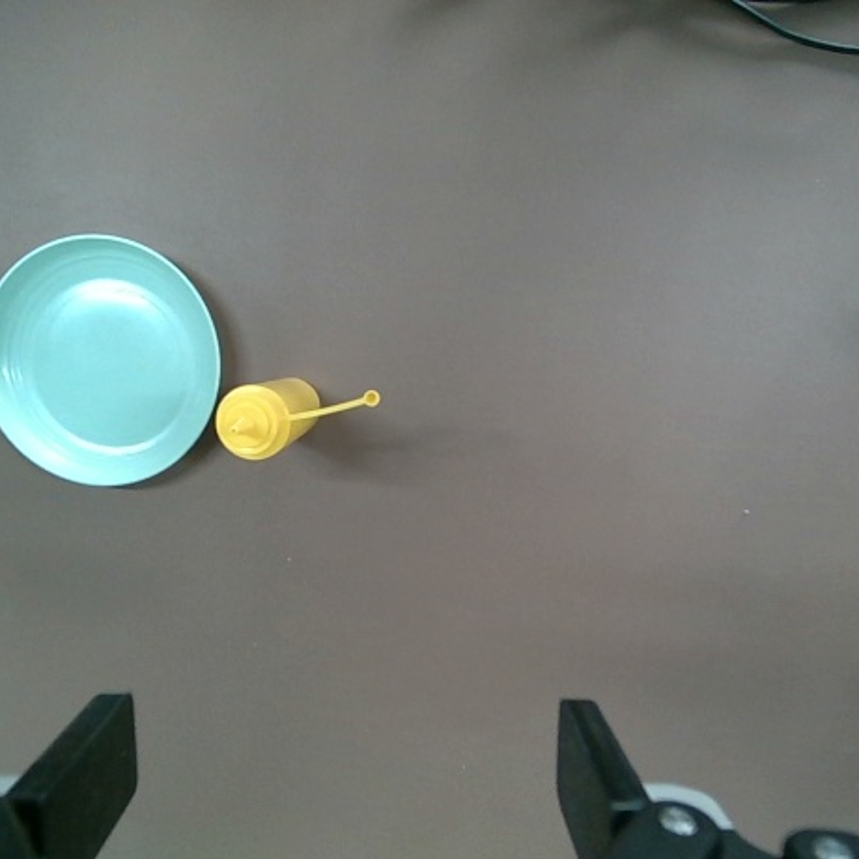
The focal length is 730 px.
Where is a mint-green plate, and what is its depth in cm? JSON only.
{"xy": [99, 359], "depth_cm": 59.2}
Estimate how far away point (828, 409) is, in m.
0.576
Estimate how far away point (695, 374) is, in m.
0.577
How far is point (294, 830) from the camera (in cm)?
64.5
